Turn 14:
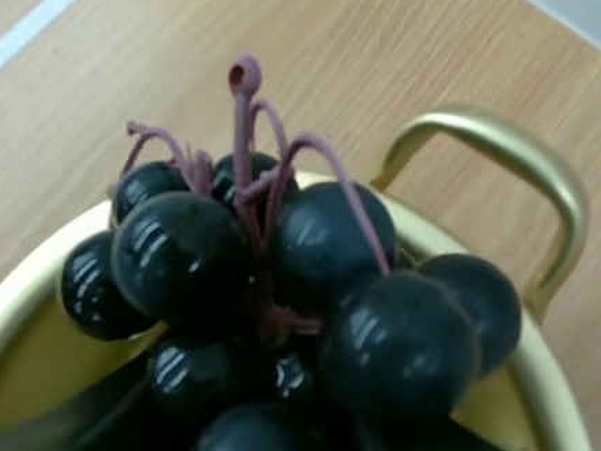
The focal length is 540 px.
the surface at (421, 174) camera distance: 210 millimeters
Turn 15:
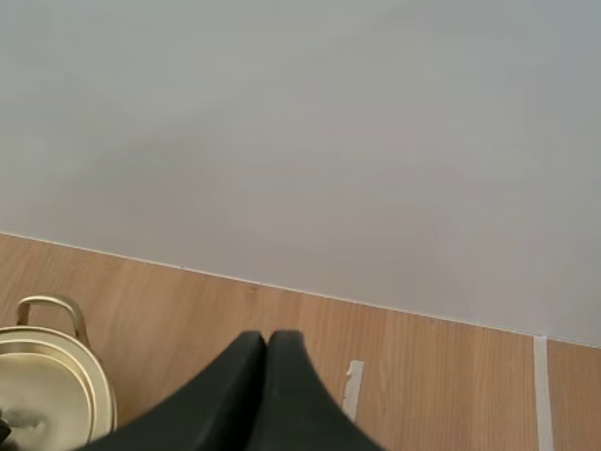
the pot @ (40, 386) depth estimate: 399 millimeters
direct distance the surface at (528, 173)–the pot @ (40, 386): 375 millimeters
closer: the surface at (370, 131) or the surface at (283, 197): the surface at (370, 131)
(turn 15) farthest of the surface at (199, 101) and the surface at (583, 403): the surface at (583, 403)
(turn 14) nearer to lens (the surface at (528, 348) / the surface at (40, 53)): the surface at (528, 348)
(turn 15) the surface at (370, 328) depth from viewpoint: 499 millimeters
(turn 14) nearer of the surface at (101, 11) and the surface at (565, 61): the surface at (565, 61)
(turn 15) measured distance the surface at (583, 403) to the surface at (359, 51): 360 millimeters
